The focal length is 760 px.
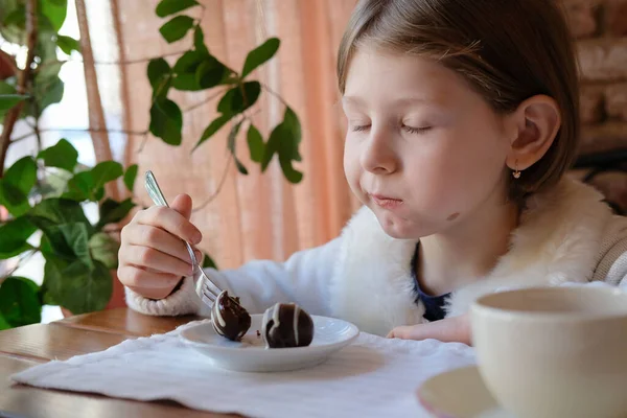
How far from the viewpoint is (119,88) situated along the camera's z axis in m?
1.74

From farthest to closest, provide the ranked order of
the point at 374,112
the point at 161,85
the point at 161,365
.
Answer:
the point at 161,85 → the point at 374,112 → the point at 161,365

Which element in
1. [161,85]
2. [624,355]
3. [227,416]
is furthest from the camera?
[161,85]

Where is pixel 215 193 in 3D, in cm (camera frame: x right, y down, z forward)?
(-24, -4, 187)

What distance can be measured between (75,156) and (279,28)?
91 cm

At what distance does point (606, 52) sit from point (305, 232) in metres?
0.98

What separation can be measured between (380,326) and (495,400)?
0.64 metres

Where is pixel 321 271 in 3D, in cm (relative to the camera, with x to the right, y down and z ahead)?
(1, 10, 124)

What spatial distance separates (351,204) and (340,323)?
155 cm

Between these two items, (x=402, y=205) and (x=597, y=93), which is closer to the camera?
(x=402, y=205)

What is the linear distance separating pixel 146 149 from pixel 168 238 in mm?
910

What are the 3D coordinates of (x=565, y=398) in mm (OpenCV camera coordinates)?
(136, 102, 408)

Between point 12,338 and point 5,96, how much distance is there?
0.64 m

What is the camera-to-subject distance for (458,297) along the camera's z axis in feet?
3.26

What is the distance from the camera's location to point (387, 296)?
112 cm

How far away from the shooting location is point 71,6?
167cm

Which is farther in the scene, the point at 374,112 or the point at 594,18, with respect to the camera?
the point at 594,18

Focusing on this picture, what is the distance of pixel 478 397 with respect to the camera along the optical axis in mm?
481

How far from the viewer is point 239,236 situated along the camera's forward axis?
6.59 feet

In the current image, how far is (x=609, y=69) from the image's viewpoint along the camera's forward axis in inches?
83.0

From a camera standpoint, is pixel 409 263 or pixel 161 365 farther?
pixel 409 263

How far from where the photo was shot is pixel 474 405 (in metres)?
0.47

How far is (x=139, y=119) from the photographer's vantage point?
5.78 feet
